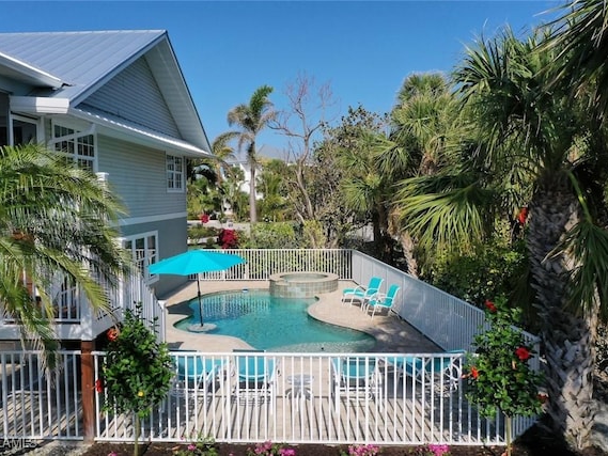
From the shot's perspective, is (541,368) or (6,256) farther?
(541,368)

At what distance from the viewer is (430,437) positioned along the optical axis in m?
6.86

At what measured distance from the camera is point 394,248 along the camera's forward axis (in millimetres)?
21361

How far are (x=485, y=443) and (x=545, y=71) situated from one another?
5035mm

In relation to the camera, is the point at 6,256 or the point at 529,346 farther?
the point at 529,346

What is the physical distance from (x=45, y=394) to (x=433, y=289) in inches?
341

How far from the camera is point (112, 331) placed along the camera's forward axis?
652 centimetres

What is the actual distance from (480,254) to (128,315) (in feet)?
25.4

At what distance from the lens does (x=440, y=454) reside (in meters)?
5.99

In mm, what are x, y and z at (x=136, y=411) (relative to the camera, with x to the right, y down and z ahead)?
(-2204, 2415, 6246)

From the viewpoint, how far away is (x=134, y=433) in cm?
696

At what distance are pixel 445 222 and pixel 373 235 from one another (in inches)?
662

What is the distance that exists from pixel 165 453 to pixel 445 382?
5176 mm

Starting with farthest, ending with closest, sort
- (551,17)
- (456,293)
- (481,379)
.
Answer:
1. (456,293)
2. (481,379)
3. (551,17)

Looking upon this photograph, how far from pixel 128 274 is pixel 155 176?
11.1 meters

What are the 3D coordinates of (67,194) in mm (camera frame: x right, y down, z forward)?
(-2912, -409, 5865)

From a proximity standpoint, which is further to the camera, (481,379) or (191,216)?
(191,216)

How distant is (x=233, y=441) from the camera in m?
6.78

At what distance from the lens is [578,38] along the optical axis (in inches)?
172

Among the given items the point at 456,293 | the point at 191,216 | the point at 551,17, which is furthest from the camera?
the point at 191,216

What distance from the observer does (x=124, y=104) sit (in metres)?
14.6

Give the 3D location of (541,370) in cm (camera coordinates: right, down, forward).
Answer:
(368, 220, 734)

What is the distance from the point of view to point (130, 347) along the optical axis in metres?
6.30
